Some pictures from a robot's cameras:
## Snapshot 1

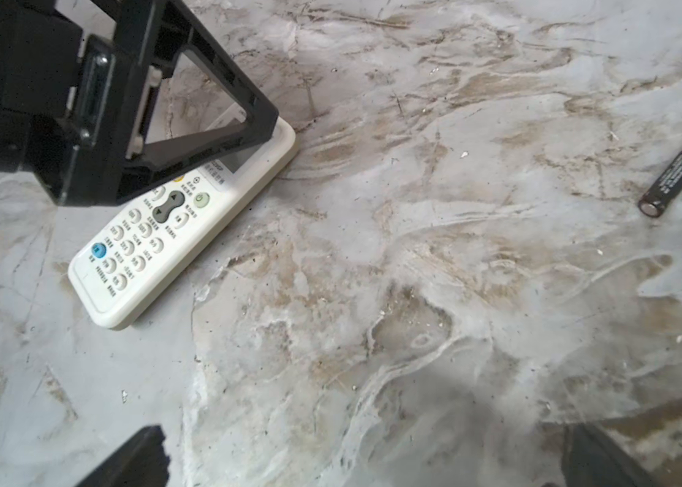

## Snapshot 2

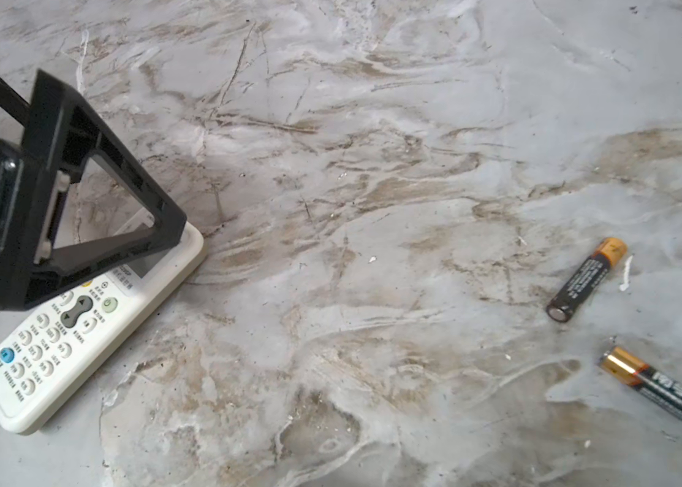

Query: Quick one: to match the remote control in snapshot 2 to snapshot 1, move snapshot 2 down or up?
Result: up
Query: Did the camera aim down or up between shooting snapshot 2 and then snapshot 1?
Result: down
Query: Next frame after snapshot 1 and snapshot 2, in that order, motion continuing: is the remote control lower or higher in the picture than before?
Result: lower
